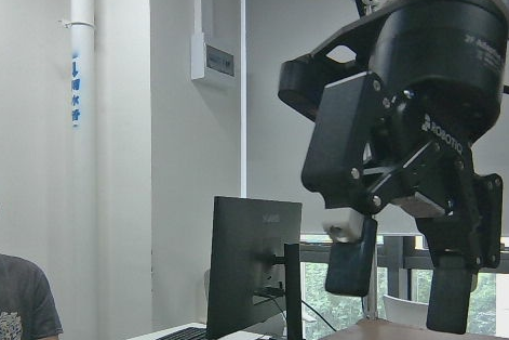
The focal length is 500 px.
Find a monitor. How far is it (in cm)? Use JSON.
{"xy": [254, 231], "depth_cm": 125.6}
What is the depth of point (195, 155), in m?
2.72
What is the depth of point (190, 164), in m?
2.69
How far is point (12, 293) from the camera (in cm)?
139.9
